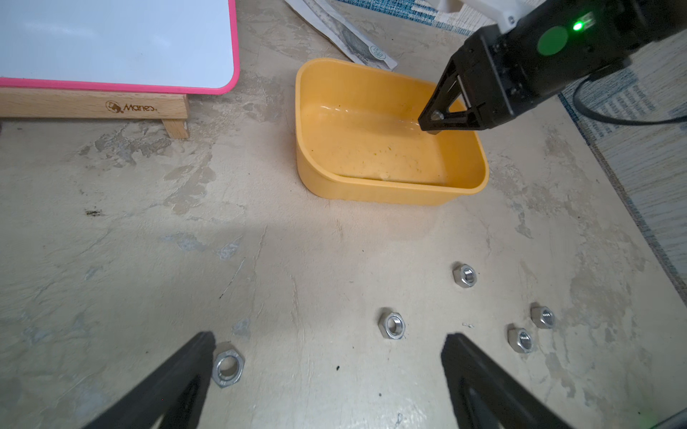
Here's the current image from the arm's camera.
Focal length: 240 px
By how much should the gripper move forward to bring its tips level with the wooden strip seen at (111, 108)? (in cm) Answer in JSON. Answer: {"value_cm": 15.7}
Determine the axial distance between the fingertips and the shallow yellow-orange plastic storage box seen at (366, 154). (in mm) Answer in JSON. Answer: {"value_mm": 263}
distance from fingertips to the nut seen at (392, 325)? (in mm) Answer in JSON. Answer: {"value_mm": 180}
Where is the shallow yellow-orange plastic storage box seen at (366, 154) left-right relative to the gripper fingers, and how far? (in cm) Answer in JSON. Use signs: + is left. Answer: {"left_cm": -4.3}
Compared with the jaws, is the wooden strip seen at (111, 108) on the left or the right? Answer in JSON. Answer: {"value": "left"}
